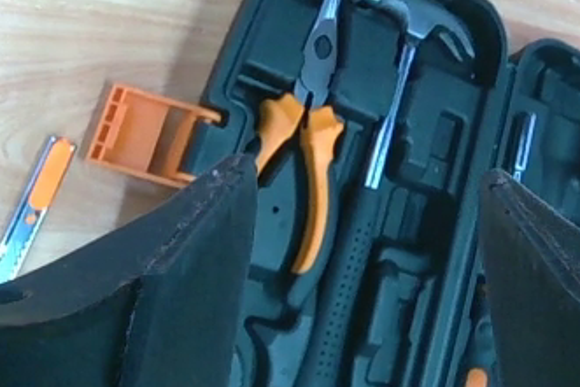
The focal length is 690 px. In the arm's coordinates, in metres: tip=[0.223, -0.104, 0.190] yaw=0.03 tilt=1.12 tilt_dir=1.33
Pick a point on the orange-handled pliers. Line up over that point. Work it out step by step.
Orange-handled pliers: pixel (305, 105)
Going straight down, the gripper lands at: (165, 193)
Error right in the picture ≈ 0.057 m
Error up in the picture ≈ 0.043 m
Picture right, in the arm's axes = (cos(yaw), sin(yaw)) = (cos(0.03), sin(0.03)) = (1.000, 0.030)
Picture up, in the arm's axes = (-sin(yaw), cos(yaw)) = (-0.030, 1.000)
Move = error right × picture right + error up × picture up = 0.057 × (1.000, 0.030) + 0.043 × (-0.030, 1.000) = (0.056, 0.045) m
Target = tip + move = (0.223, -0.104) + (0.056, 0.045) = (0.279, -0.059) m
Distance to move = √(0.056² + 0.045²) = 0.072 m
Lined up already (within 0.02 m)? 0.072 ≥ 0.02, so no
